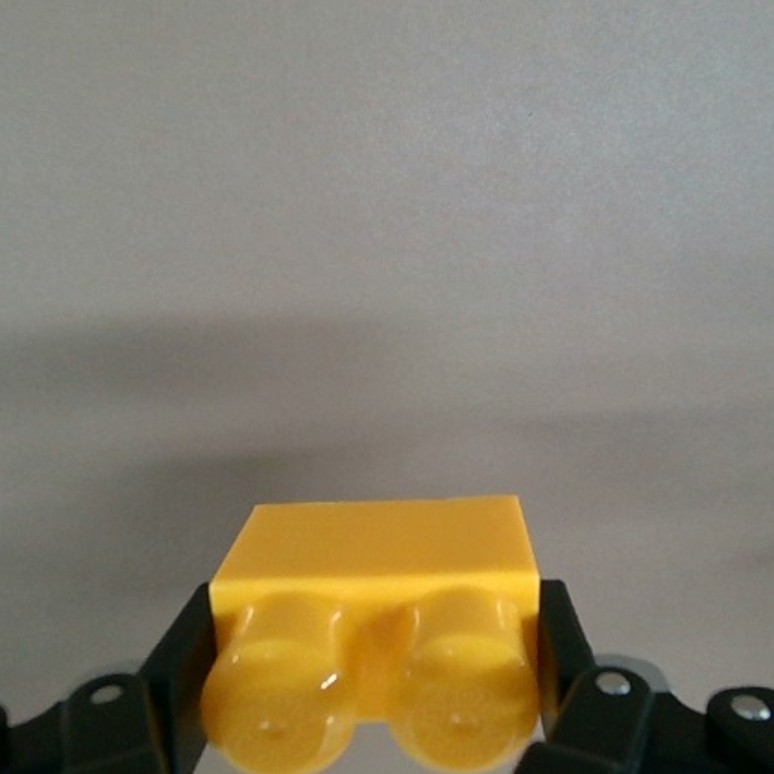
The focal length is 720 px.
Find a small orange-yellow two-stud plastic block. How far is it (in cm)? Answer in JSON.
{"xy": [362, 610], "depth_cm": 13.3}
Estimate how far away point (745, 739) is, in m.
0.097
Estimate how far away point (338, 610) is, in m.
0.132
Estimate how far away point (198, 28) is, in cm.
26.4
